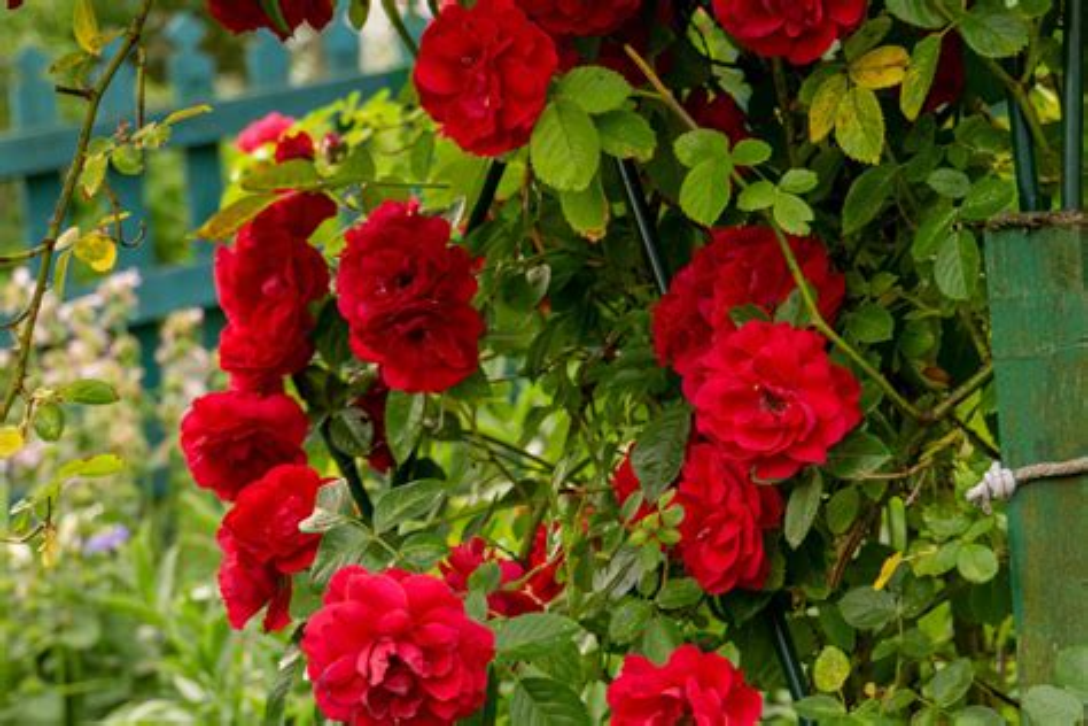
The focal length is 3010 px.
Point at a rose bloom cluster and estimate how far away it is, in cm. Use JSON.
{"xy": [260, 410], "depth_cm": 152.9}
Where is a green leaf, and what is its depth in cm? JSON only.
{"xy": [662, 451], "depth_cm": 140.0}
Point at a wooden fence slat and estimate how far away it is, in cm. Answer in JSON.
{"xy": [193, 93], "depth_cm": 418.7}
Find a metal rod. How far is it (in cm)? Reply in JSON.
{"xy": [643, 221], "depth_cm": 143.7}
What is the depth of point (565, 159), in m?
1.339
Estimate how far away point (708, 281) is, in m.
1.395
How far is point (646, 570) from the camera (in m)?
1.382
